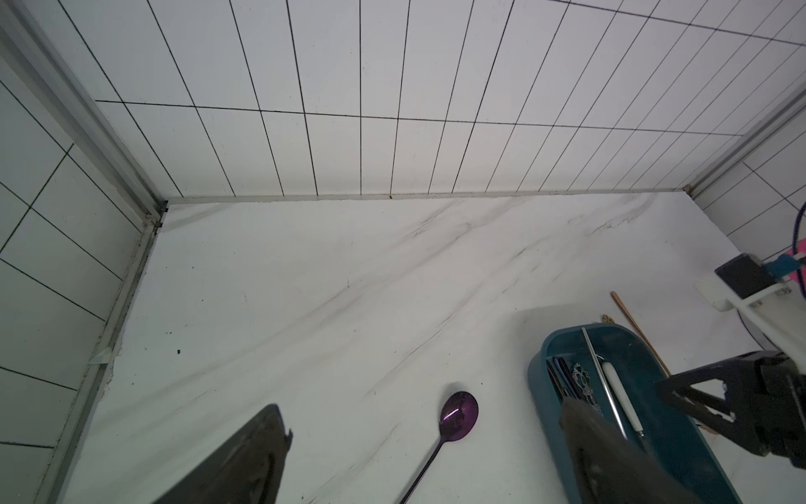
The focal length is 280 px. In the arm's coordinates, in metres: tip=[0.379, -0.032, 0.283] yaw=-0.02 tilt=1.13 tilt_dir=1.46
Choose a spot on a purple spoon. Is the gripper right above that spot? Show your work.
Purple spoon: pixel (457, 415)
Where the gripper would land: (370, 460)
Offset right in the picture ≈ 0.093 m
Offset up in the picture ≈ 0.039 m
Picture right, in the arm's axes = (cos(yaw), sin(yaw)) = (cos(-0.02), sin(-0.02)) = (1.000, -0.020)
Picture up, in the arm's axes = (-sin(yaw), cos(yaw)) = (0.020, 1.000)
Move = offset right · picture right + offset up · picture up = 0.093 · (1.000, -0.020) + 0.039 · (0.020, 1.000) = (0.094, 0.037) m
New position = tip + move = (0.379, -0.032) + (0.094, 0.037) = (0.473, 0.005) m
Distance to move = √(0.094² + 0.037²) = 0.101 m
Lined up (within 0.02 m)? 0.101 ≥ 0.02, so no
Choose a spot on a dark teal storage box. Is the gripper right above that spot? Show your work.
Dark teal storage box: pixel (538, 371)
Where the gripper would land: (370, 460)
Offset right in the picture ≈ 0.187 m
Offset up in the picture ≈ 0.080 m
Picture right, in the arm's axes = (cos(yaw), sin(yaw)) = (cos(-0.02), sin(-0.02)) = (1.000, -0.020)
Picture up, in the arm's axes = (-sin(yaw), cos(yaw)) = (0.020, 1.000)
Move = offset right · picture right + offset up · picture up = 0.187 · (1.000, -0.020) + 0.080 · (0.020, 1.000) = (0.189, 0.076) m
New position = tip + move = (0.379, -0.032) + (0.189, 0.076) = (0.568, 0.044) m
Distance to move = √(0.189² + 0.076²) = 0.204 m
Lined up (within 0.02 m)? 0.204 ≥ 0.02, so no
